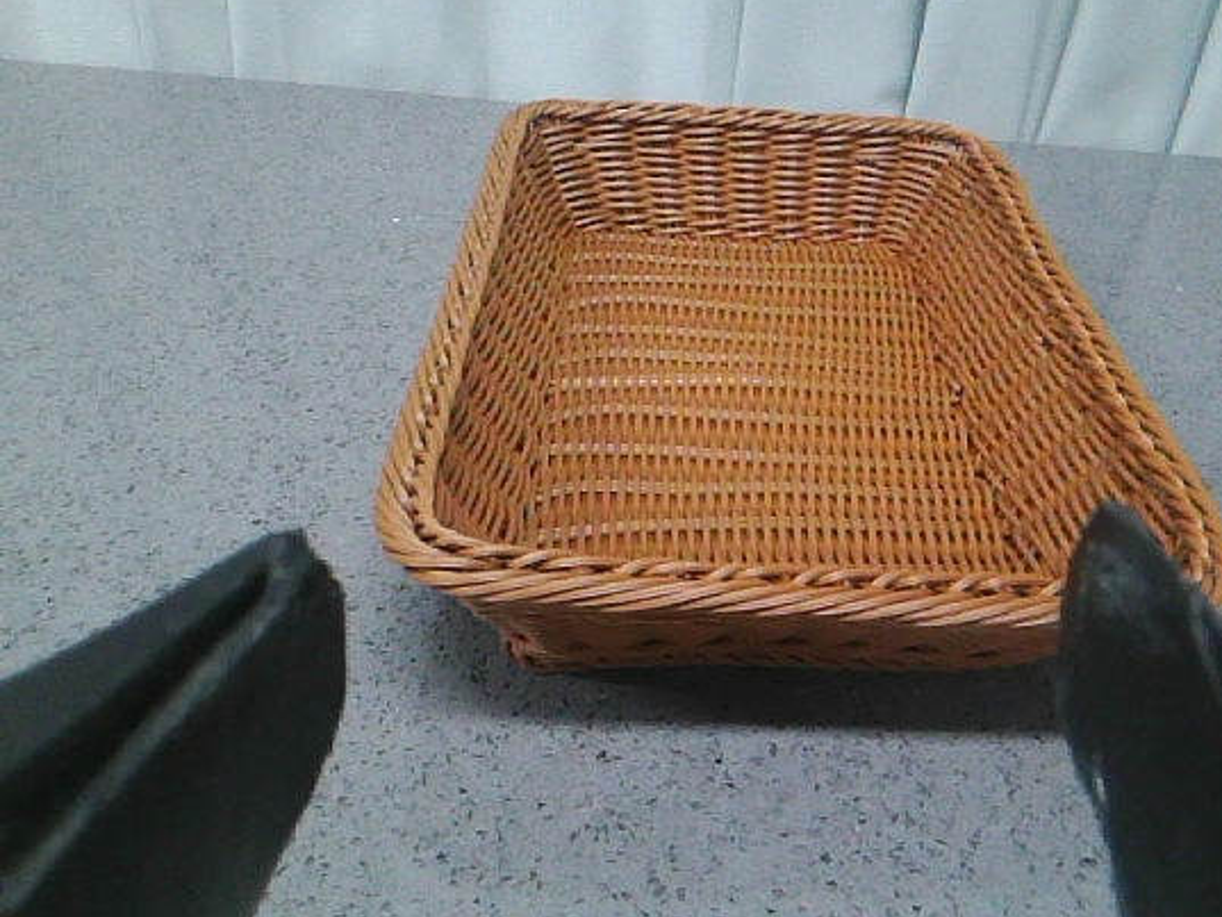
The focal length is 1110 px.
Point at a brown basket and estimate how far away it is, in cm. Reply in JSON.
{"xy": [774, 385], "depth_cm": 46.1}
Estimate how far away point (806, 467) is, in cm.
42.0
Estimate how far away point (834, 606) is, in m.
0.286
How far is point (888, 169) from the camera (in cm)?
56.6
